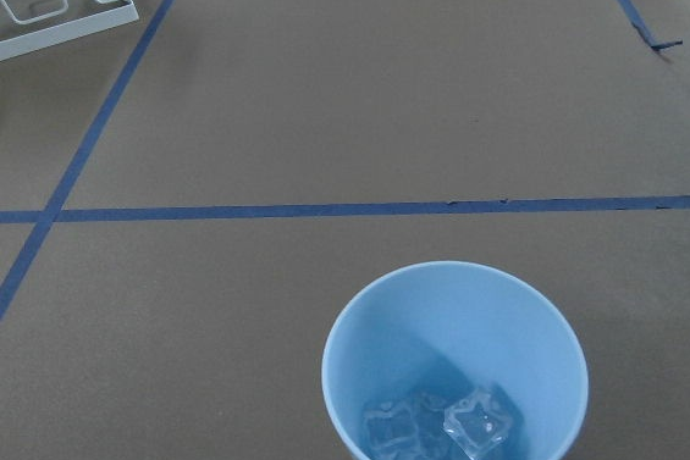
Jaw opening for the ice at pixel (479, 422)?
A. 44mm
B. 22mm
C. 91mm
D. 11mm
Answer: B. 22mm
If I'm looking through this camera, how far away is the ice at pixel (479, 422)?
A. 214mm
B. 463mm
Answer: A. 214mm
